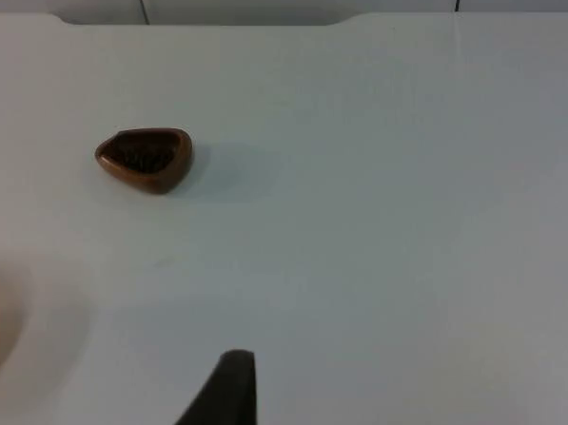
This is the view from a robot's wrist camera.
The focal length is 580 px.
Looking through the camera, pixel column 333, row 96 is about 62.6 cm away.
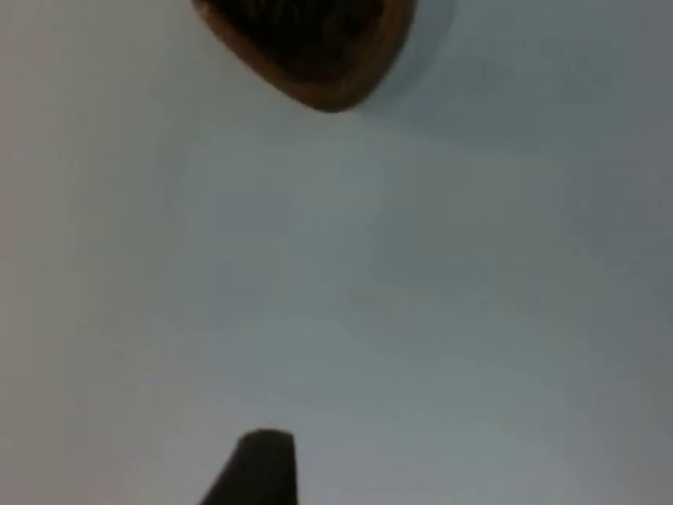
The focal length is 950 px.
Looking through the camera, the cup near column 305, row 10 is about 38.4 cm away.
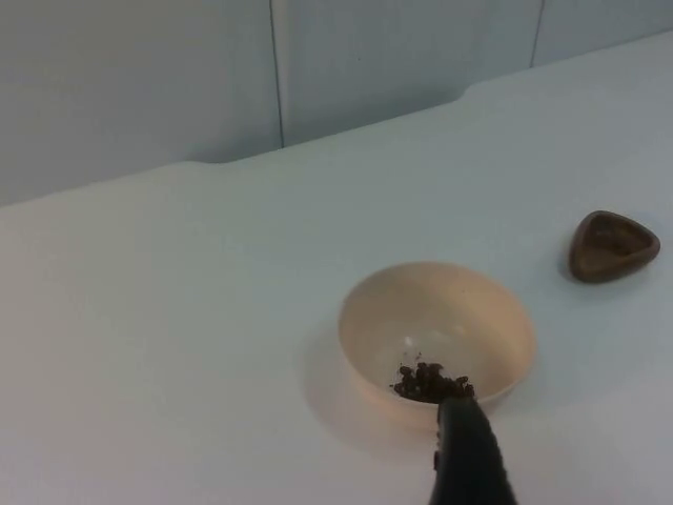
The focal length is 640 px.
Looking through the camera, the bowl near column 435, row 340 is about 55.2 cm away.
